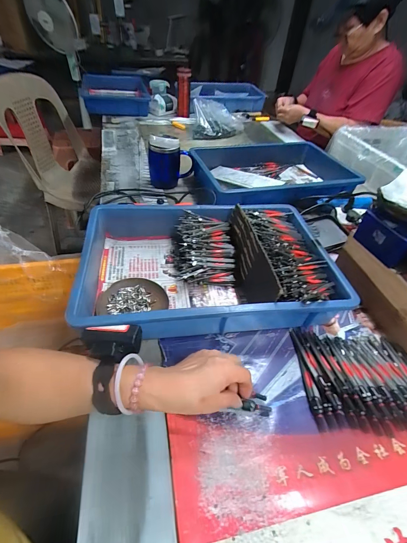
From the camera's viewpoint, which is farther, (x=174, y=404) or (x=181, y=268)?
(x=181, y=268)

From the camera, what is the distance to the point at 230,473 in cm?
31.8

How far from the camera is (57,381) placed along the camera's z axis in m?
0.302

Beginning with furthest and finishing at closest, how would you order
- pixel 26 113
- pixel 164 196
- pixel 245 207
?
pixel 26 113 → pixel 164 196 → pixel 245 207

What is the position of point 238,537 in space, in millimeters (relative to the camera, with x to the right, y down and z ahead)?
(36, 273, 279)

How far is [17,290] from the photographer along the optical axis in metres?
0.752

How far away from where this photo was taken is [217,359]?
0.327m

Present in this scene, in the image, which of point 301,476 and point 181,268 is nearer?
point 301,476

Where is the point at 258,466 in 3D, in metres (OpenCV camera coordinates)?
(0.066, 0.233, 0.325)

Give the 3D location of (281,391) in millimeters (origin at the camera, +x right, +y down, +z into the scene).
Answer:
(113, 173, 393)

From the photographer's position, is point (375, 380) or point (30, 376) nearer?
point (30, 376)

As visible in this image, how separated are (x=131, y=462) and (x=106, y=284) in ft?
0.942

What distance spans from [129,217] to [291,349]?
15.96 inches

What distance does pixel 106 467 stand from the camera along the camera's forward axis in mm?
305

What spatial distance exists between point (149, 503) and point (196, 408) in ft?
0.354

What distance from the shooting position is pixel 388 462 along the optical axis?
1.118 feet

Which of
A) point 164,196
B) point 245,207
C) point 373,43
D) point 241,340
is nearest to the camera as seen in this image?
point 241,340

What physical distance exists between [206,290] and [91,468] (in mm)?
307

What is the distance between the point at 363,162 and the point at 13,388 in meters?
1.101

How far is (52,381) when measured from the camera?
0.301 meters

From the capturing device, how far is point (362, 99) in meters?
1.068

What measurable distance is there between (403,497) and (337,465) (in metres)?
0.076

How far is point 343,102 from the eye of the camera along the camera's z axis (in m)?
1.135
